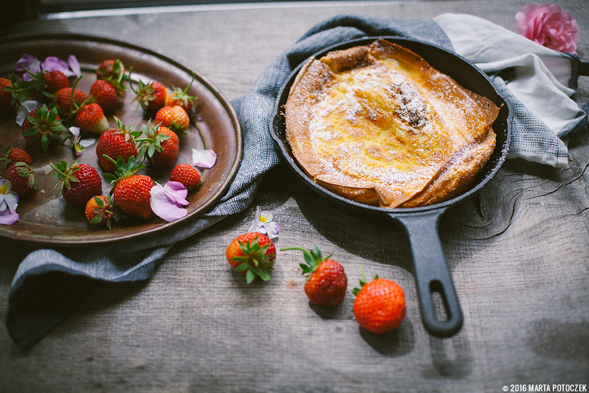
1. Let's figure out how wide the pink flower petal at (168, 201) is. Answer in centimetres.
3.9 cm.
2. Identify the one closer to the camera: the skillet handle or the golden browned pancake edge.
The skillet handle.
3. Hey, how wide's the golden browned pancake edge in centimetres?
22.1 cm.
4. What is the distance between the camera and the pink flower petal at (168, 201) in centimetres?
48.5 cm.
